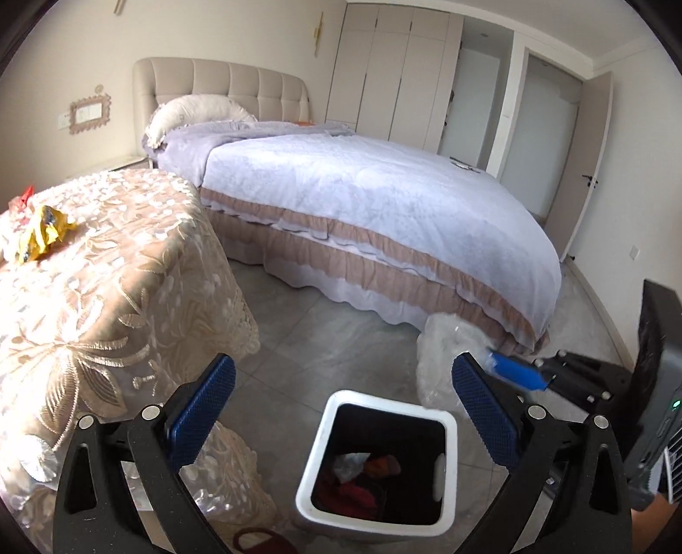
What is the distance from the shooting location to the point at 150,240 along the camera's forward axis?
17.6cm

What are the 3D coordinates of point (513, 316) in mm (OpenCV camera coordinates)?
(502, 112, 659)

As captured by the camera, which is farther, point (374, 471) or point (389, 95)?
point (389, 95)

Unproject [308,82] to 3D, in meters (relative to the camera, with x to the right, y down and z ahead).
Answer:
(-0.367, -2.195, 2.419)

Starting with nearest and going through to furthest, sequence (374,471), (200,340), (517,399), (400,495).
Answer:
(517,399)
(200,340)
(400,495)
(374,471)

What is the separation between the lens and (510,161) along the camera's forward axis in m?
2.987

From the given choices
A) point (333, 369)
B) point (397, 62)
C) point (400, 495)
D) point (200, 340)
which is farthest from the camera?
point (397, 62)

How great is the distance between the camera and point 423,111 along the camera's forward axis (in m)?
2.641

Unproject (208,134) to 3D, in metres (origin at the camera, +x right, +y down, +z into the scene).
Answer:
(-0.629, -0.681, 1.033)

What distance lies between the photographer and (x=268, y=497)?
13.51 inches

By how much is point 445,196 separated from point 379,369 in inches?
21.64

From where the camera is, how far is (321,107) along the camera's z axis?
2903 mm

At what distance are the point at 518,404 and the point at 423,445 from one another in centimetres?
41.2

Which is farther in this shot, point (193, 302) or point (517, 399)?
point (193, 302)

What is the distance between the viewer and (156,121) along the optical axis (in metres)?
0.980

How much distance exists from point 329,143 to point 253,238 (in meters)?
0.677

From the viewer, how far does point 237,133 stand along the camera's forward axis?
110.6cm

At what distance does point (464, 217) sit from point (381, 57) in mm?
3126

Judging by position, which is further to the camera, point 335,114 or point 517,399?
point 335,114

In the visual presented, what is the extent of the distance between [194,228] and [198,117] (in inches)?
58.65

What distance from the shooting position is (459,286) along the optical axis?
2.399 feet

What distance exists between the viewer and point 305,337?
83.9cm

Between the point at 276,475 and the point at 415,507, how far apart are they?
1.038 feet
